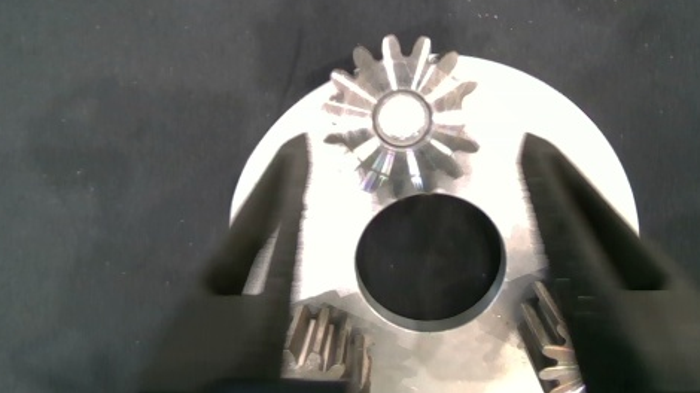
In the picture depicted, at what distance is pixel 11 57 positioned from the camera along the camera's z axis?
6.32 inches

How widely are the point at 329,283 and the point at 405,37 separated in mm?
85

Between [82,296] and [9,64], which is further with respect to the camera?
[82,296]

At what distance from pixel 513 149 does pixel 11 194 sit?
0.566 feet

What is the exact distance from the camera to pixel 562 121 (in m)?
0.14

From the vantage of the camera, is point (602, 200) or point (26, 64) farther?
point (26, 64)

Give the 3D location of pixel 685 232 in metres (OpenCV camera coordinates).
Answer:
(0.114, 0.012, 0.159)

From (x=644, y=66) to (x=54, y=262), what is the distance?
0.699 feet

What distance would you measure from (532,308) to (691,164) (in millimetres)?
70

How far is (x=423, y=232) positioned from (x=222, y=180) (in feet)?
0.23

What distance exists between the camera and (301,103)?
5.76 inches

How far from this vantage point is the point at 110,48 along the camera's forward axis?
0.514ft

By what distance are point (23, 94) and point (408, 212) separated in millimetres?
135

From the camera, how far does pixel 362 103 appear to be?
0.12 m

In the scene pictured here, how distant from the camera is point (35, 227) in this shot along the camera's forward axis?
7.00 inches

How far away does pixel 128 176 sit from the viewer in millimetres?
169

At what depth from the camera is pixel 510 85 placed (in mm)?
140

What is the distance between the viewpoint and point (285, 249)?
3.51 inches

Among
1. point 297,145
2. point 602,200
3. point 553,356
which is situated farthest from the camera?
point 553,356

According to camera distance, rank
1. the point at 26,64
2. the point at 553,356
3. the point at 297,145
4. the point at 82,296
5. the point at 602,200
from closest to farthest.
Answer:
the point at 602,200
the point at 297,145
the point at 553,356
the point at 26,64
the point at 82,296

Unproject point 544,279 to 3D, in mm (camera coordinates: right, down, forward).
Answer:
(65, 27, 159)

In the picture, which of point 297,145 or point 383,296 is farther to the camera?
point 383,296

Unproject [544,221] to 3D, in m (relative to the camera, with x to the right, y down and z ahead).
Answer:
(0.040, 0.005, 0.099)
